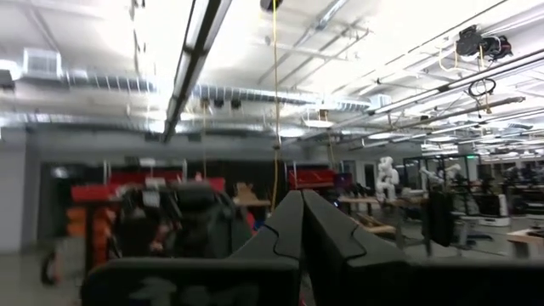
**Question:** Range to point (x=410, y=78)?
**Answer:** 14.5 feet

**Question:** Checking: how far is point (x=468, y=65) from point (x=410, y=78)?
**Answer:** 2.6 feet

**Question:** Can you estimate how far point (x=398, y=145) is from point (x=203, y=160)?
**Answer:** 12.6 feet

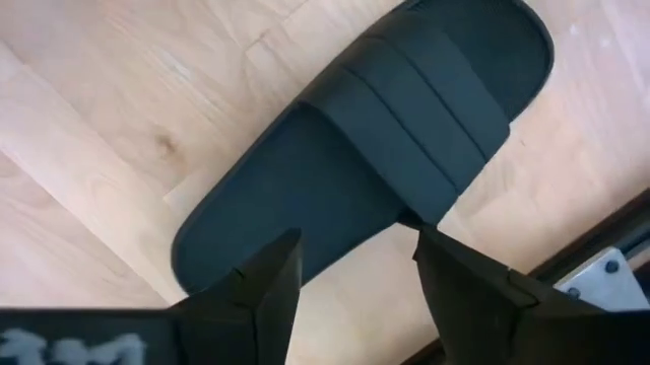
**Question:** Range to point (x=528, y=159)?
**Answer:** 0.7 feet

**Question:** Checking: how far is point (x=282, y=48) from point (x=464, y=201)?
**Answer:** 0.5 feet

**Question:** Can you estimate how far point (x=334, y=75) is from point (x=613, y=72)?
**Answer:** 0.6 feet

